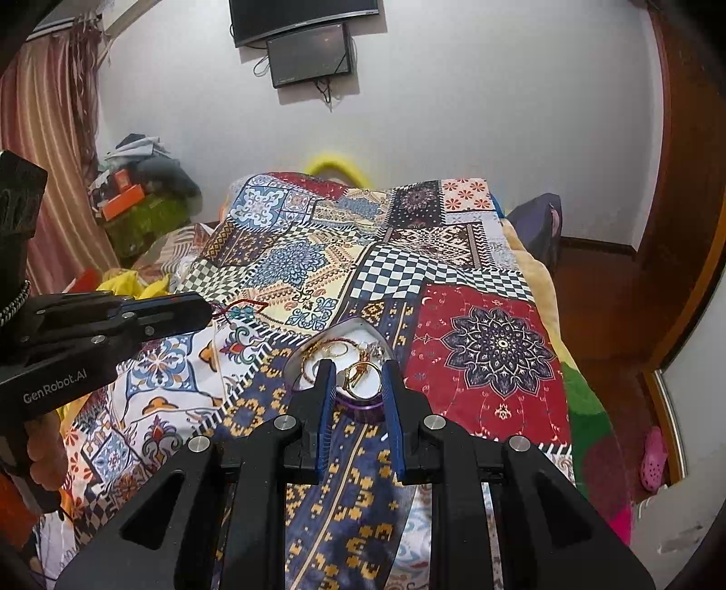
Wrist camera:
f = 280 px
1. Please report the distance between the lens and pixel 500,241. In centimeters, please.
It's roughly 49.7 centimetres from the lens.
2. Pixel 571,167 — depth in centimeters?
About 104.9 centimetres from the camera.
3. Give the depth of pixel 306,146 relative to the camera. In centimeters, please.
Looks like 129.0 centimetres.
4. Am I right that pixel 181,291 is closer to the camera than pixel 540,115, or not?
Yes
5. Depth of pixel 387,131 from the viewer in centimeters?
Approximately 118.3 centimetres.
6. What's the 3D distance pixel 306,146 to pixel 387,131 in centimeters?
42.6 centimetres
